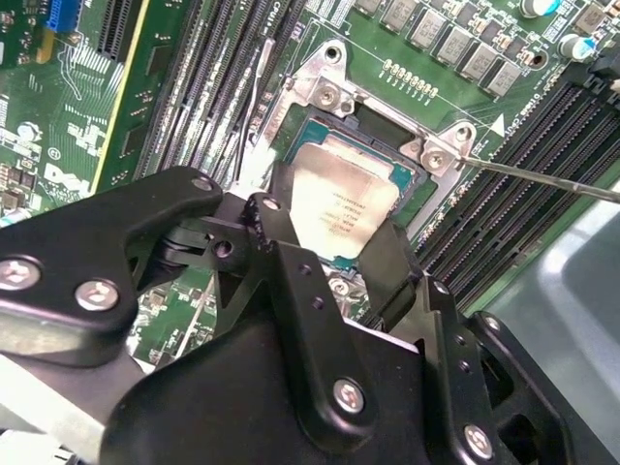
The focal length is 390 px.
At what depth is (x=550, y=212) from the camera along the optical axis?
15.4 centimetres

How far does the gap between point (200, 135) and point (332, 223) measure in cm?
6.2

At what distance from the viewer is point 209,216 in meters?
0.107

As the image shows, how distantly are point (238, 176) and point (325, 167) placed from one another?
37mm

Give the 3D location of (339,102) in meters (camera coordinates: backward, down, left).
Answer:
(-0.138, -0.046, -0.011)

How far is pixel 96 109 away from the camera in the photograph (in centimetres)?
14.8

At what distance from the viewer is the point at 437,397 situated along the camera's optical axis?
0.254ft

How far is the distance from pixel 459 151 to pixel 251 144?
0.262 ft

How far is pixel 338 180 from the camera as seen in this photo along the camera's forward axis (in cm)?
14.7

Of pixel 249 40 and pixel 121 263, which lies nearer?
pixel 121 263

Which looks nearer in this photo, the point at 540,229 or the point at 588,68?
the point at 588,68

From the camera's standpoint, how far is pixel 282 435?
0.060 meters

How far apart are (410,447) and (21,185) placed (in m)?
0.184

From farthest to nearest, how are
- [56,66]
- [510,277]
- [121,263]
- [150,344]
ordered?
[150,344] > [510,277] > [56,66] > [121,263]

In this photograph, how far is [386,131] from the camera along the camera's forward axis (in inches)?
5.68

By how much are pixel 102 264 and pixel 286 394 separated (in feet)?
0.131

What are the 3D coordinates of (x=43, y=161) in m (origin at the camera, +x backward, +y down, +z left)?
(-0.161, -0.029, 0.112)

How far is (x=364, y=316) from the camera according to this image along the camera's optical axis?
0.189 m

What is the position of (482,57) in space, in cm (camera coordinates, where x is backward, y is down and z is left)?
(-12.5, -5.7, -5.7)

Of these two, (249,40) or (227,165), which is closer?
(249,40)

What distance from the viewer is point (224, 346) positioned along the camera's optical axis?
7.0cm

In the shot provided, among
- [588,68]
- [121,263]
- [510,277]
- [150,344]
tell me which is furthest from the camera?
[150,344]

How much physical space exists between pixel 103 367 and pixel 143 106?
0.319 feet
